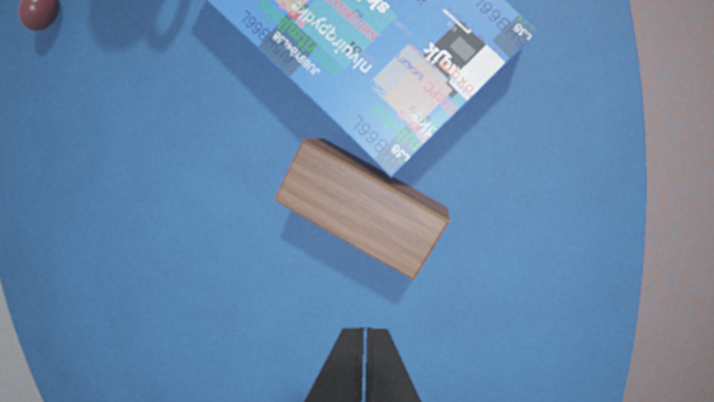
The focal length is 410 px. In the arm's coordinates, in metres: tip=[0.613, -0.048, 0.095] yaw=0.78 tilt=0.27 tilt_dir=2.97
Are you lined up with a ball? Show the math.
Ball: at (38, 8)
Going straight down, the gripper lands at: (390, 266)
Offset right in the image ~ -0.281 m
Offset up in the image ~ 0.168 m
Image right, in the arm's axes = (cos(yaw), sin(yaw)) = (cos(0.78), sin(0.78)) = (0.711, 0.703)
Image up, in the arm's axes = (-sin(yaw), cos(yaw)) = (-0.703, 0.711)
Move = offset right * image right + offset up * image up = -0.281 * (0.711, 0.703) + 0.168 * (-0.703, 0.711) = (-0.318, -0.078) m
Target = tip + move = (0.613, -0.048) + (-0.318, -0.078) = (0.295, -0.126) m
Distance to move = sqrt((-0.318)**2 + (-0.078)**2) = 0.327 m
Lined up (within 0.02 m)? 0.327 >= 0.02, so no
